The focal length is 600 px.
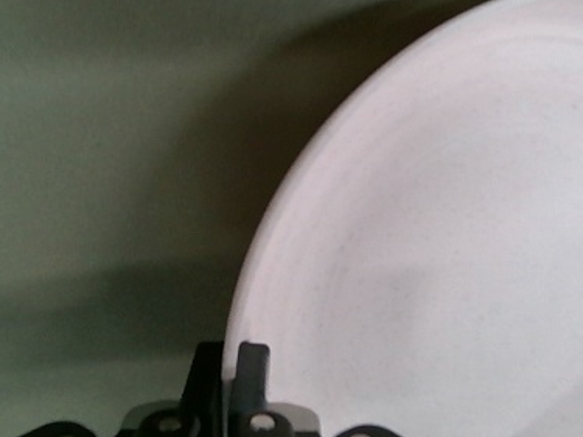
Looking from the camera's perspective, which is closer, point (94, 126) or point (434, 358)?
point (94, 126)

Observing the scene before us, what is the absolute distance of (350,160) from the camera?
0.543ft

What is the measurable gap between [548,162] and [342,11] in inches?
3.24

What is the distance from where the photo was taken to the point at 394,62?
6.00 inches

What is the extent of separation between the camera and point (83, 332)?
176 mm

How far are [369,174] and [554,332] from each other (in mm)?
101

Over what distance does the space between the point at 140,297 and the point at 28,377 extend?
0.040m

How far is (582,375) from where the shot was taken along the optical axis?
23.2 centimetres

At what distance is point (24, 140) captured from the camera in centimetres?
14.9

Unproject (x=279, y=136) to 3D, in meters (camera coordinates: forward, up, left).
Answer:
(0.169, 0.023, 0.004)

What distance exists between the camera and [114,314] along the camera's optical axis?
6.95 inches

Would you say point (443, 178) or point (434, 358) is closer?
point (443, 178)

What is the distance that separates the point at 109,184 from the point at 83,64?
3.3 cm

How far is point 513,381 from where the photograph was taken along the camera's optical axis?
22.4 cm

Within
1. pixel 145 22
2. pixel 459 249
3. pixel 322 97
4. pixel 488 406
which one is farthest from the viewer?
pixel 488 406

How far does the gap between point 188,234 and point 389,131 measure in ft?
0.209

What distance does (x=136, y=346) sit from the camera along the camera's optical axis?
0.183m

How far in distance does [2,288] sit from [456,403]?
6.09 inches

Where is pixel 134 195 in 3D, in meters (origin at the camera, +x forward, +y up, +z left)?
(0.164, 0.007, 0.043)

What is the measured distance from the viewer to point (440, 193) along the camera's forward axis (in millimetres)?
183

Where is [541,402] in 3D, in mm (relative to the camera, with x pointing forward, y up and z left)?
(232, -68, -93)

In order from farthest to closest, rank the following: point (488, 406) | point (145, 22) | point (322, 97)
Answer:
point (488, 406)
point (322, 97)
point (145, 22)

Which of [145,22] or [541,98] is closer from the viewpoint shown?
[145,22]
